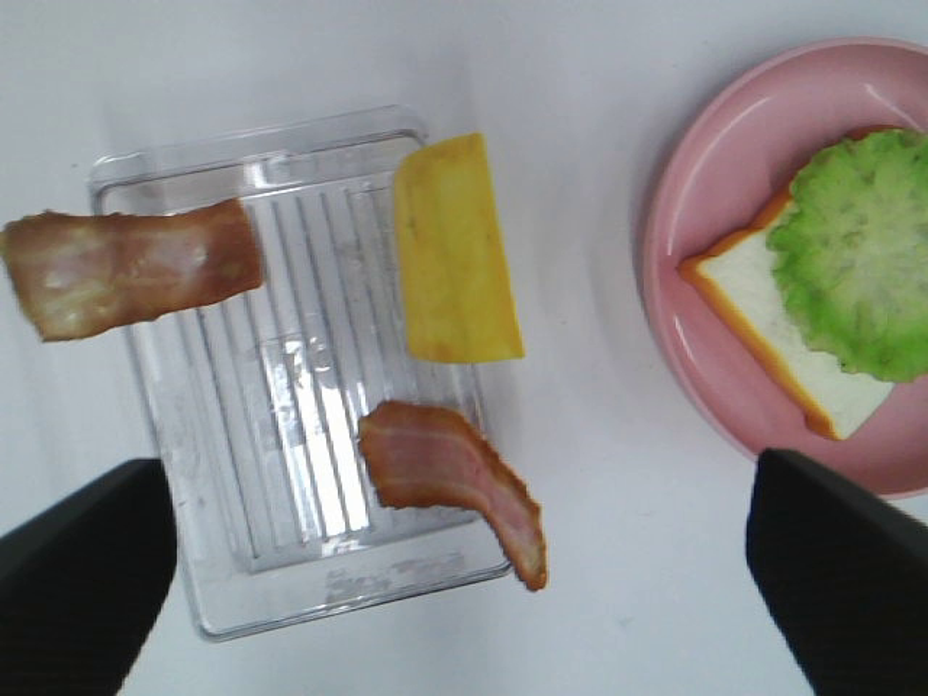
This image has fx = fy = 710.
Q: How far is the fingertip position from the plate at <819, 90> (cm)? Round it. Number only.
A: 31
